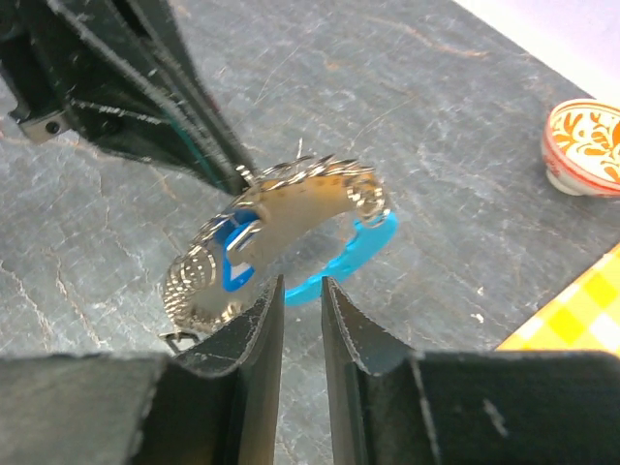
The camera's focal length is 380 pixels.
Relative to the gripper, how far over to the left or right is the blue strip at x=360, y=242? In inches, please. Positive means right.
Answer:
1.3
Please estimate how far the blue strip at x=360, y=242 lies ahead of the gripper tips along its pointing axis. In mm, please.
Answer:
55
